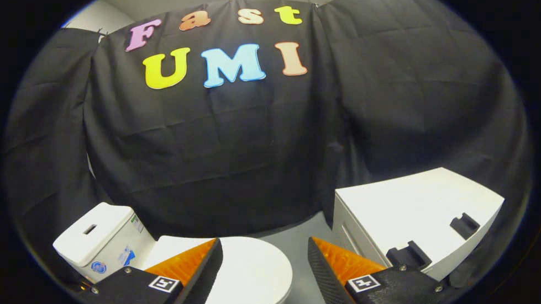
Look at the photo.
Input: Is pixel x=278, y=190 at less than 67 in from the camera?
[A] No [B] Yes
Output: B
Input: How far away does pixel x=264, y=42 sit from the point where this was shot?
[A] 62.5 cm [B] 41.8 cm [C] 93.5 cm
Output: C
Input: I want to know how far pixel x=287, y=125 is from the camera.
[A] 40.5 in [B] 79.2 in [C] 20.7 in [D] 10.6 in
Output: A
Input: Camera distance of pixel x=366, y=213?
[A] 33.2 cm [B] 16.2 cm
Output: A
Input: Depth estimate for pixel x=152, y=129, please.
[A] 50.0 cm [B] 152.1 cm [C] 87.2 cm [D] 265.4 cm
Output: C
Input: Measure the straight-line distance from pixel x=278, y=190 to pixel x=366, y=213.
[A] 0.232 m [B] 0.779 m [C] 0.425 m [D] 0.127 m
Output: B
